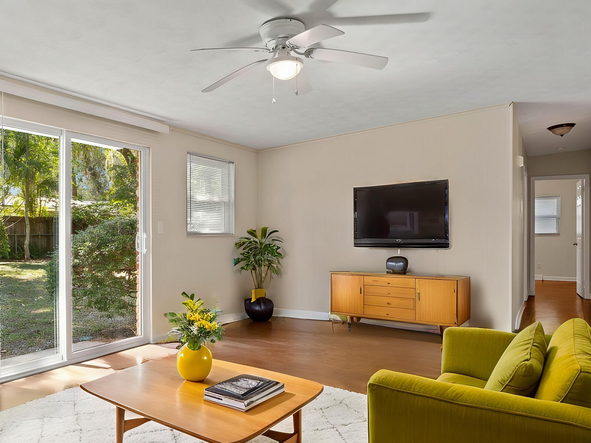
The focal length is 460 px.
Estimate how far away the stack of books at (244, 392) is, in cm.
220.5
